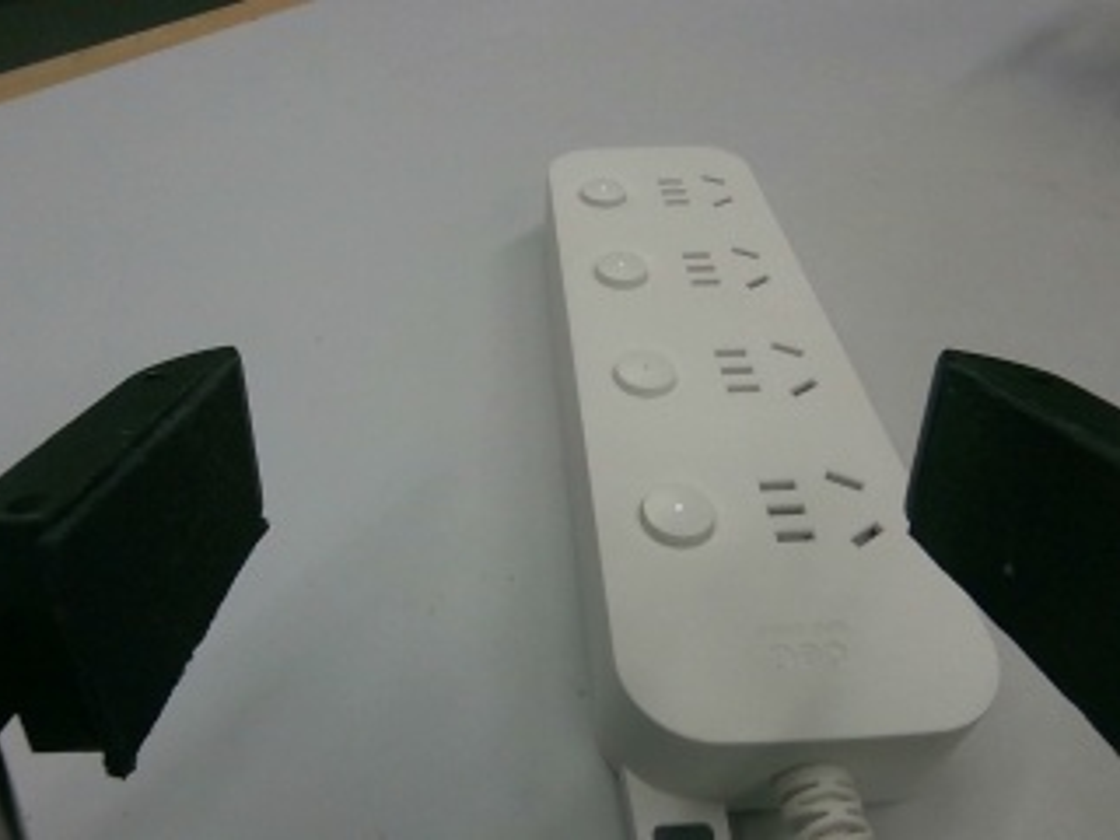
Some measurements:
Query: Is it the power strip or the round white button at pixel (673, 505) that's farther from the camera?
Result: round white button
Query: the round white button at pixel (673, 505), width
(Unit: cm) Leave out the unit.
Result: 1.5
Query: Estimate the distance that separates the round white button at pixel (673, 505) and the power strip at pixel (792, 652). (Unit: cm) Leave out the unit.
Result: 3.5
